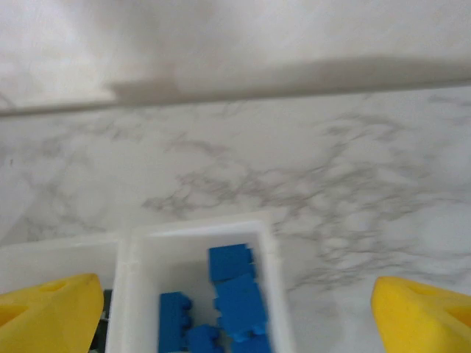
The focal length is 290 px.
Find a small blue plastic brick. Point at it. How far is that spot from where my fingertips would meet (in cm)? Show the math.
Where the fingertips would meet: pixel (237, 290), depth ≈ 9.3 cm
Small blue plastic brick: pixel (174, 320), depth ≈ 25.2 cm
Ahead = object depth - fingertip depth = 25.2 - 9.3 = 15.9 cm
Right of the fingertips ≈ -5.4 cm
Down from the fingertips ≈ 8.8 cm
Straight-line distance = √(ahead² + right² + down²) = √(15.9² + (-5.4)² + 8.8²) = 19.0 cm
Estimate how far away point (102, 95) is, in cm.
45.6
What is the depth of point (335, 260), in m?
0.296
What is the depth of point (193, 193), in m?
0.357
